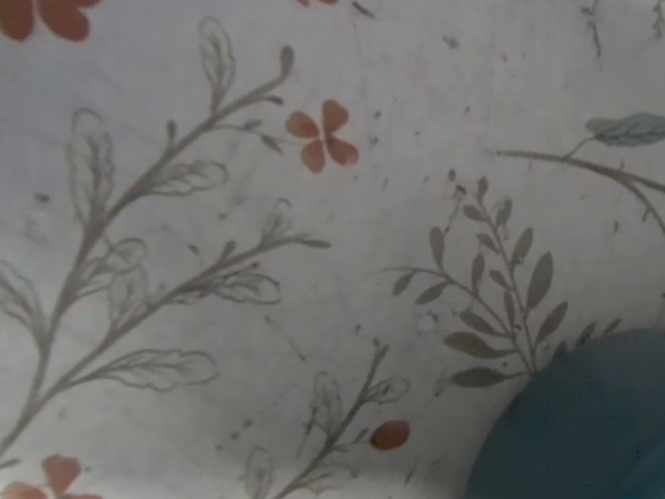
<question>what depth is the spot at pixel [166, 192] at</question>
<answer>Around 4.6 inches</answer>
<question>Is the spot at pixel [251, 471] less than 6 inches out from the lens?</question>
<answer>Yes</answer>
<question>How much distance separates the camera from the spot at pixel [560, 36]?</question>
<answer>Around 4.6 inches</answer>
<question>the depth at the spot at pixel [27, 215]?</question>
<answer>Around 4.5 inches</answer>
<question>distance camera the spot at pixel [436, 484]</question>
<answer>Around 4.7 inches</answer>
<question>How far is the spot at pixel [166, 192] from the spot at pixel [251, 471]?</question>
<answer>Around 1.9 inches</answer>
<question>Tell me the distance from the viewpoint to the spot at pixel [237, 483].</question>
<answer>Around 4.7 inches</answer>
